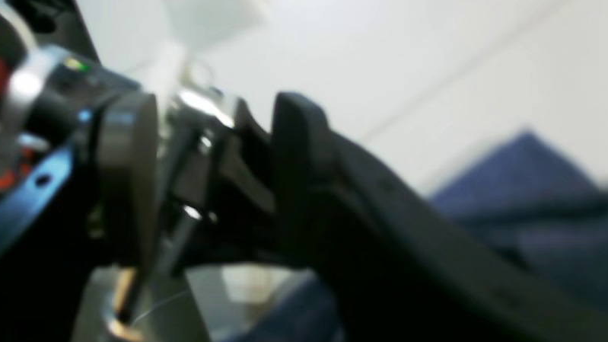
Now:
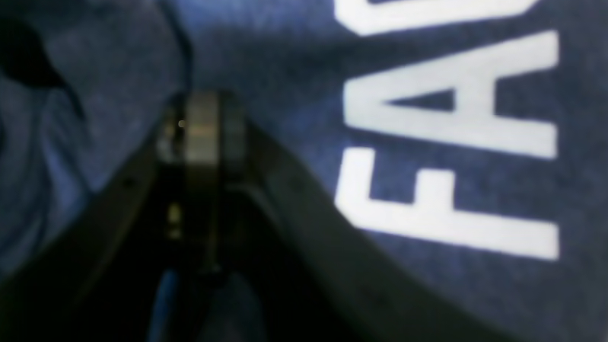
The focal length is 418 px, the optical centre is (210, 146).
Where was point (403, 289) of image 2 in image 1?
on the gripper
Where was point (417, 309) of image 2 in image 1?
on the gripper
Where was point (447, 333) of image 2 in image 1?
on the gripper
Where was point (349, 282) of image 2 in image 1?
on the gripper
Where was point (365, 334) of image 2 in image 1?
on the gripper
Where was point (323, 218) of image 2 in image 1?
on the gripper
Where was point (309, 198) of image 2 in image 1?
on the gripper
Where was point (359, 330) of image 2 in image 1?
on the gripper
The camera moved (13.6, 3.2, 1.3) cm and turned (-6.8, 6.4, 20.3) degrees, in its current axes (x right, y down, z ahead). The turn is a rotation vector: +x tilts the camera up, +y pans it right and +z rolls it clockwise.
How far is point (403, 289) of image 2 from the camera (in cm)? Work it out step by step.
Match in image 1: it moves with the camera, so can't triangulate
Depth ≈ 5.9 cm
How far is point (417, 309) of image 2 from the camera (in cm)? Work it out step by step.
Match in image 1: it moves with the camera, so can't triangulate
Depth ≈ 5.5 cm
